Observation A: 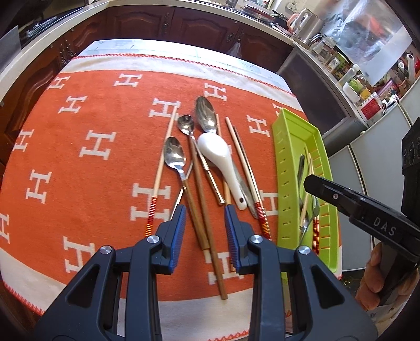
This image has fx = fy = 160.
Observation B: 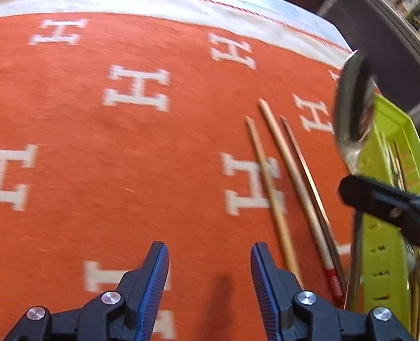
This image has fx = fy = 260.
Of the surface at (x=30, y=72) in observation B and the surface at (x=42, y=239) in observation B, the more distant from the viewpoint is the surface at (x=30, y=72) in observation B.
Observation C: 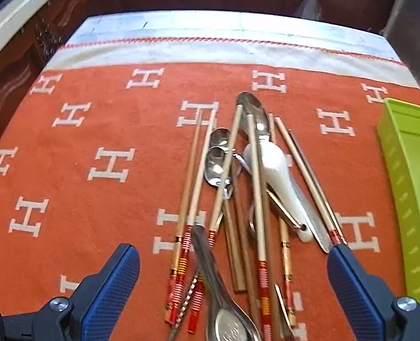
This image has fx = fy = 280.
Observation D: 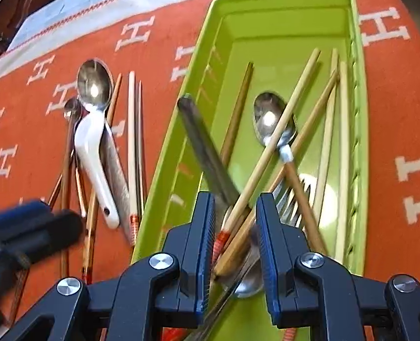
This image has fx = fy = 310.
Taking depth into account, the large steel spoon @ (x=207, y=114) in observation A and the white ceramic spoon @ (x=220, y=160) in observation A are 8.2 centimetres apart.
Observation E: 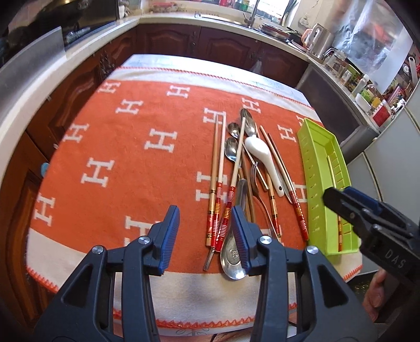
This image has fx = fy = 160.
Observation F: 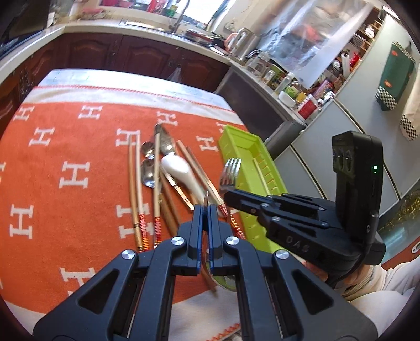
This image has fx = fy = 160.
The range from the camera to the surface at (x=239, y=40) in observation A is 72.0 centimetres.
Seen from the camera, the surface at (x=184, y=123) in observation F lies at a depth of 37.8 centimetres.
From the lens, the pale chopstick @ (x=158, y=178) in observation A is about 19.2 centimetres away.
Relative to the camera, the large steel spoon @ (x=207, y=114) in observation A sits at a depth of 24.4 centimetres.
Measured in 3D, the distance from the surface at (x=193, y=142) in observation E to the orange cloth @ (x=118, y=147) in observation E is 12.6 centimetres.
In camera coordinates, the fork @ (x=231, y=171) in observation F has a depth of 18.7 centimetres.
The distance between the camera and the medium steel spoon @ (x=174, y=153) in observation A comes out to 20.9 centimetres.
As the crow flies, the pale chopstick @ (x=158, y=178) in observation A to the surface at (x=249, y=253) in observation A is 14.8 centimetres.
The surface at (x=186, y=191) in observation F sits 25.9 centimetres from the camera.
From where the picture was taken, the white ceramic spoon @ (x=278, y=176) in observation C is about 26.9 centimetres away.
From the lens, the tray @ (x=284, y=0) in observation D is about 21.4 centimetres away.
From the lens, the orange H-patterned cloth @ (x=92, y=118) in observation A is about 19.9 centimetres away.
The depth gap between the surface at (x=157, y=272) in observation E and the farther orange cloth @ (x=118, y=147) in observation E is 16.9 centimetres.
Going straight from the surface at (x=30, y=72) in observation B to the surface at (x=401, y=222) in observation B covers 26.5 centimetres.
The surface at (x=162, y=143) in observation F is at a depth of 28.0 centimetres.
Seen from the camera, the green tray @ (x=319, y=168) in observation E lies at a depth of 23.8 centimetres.
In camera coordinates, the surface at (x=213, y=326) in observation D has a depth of 17.3 centimetres.
